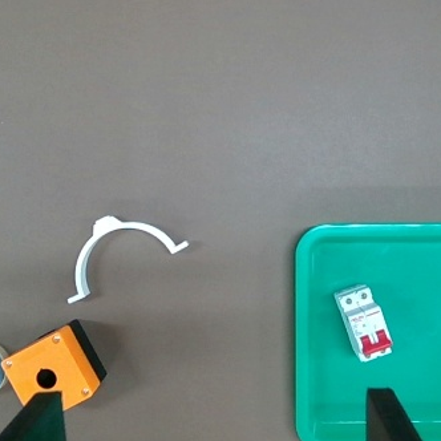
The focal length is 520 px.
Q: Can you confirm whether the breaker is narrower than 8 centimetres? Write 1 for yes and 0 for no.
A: 1
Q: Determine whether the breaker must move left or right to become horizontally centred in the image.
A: Left.
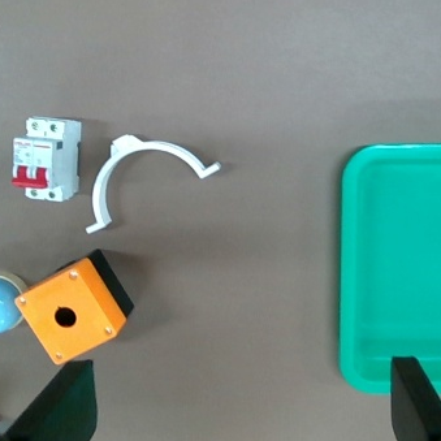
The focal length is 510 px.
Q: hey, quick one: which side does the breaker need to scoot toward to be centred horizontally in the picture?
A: Right.
